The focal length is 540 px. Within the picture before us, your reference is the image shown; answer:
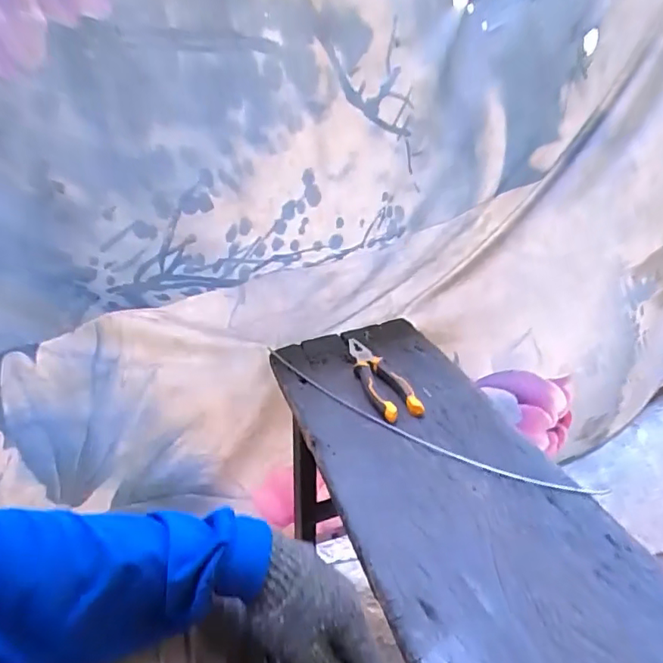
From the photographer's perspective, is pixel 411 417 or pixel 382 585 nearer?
pixel 382 585

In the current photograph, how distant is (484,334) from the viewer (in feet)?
3.185

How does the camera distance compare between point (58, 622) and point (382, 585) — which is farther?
point (382, 585)

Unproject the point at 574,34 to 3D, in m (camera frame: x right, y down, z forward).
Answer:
(0.362, -0.442, 0.802)

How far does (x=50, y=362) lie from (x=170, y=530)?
0.319 meters

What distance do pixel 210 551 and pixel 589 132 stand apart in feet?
2.807

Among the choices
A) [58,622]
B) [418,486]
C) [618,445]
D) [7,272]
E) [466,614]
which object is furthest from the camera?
[618,445]

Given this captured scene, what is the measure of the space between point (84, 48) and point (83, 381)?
1.215 ft

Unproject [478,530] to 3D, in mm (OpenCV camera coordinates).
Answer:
(151, 204, 552)

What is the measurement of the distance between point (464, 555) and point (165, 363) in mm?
449

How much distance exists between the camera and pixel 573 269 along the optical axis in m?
0.914

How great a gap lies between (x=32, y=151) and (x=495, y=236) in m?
0.686

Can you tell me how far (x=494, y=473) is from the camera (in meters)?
0.607

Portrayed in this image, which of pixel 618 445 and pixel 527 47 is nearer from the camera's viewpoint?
pixel 527 47

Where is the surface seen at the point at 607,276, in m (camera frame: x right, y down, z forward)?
(0.474, -0.094, 0.928)

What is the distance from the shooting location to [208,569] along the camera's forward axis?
0.376 m

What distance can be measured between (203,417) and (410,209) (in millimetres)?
445

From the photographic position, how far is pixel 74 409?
2.200 ft

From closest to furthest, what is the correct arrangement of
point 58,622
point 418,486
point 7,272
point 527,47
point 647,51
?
point 58,622 → point 7,272 → point 418,486 → point 527,47 → point 647,51

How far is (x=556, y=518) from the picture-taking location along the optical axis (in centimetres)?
55.5

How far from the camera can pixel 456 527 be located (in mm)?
558

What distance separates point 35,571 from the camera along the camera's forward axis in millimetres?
353

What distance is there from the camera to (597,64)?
2.708 ft
